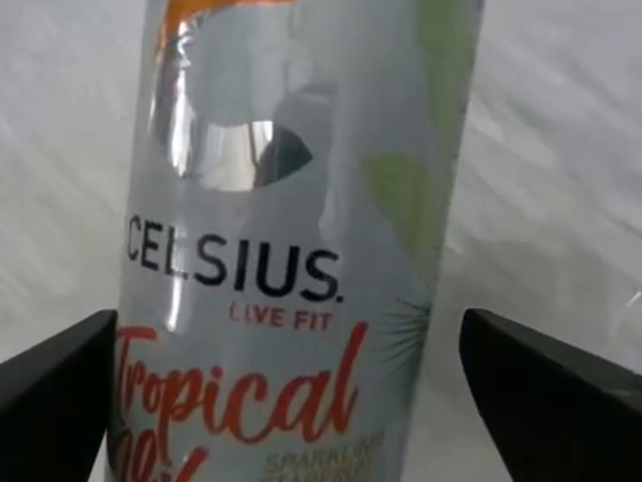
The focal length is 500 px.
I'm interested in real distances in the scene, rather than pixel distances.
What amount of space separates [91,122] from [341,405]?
0.102 metres

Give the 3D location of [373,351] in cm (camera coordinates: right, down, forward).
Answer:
(0.7, 1.6, 7.4)

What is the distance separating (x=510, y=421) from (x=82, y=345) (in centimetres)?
8.0

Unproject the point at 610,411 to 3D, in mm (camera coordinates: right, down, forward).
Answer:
(42, 25, 78)

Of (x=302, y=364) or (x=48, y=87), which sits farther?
(x=48, y=87)

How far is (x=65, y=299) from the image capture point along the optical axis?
0.133 meters

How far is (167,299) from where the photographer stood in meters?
0.069

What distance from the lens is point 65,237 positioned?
0.430ft

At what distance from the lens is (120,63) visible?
0.125 m

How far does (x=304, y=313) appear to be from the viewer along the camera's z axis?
69 millimetres

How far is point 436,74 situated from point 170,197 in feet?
0.138

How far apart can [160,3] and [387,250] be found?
49 millimetres

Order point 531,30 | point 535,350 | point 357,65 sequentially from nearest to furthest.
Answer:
point 357,65, point 535,350, point 531,30

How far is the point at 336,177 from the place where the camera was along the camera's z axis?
0.068 meters

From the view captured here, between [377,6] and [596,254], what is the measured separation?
87mm

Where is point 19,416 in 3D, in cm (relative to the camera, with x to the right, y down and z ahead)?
(-3.8, 2.2, 5.8)

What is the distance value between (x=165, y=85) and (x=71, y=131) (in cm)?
7.5

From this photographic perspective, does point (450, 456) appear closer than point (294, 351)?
No

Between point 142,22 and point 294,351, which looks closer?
point 294,351

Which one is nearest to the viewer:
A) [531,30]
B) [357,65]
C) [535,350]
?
[357,65]

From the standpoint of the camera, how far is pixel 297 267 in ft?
0.222

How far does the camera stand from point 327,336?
7.0cm

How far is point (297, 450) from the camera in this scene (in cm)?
7.0
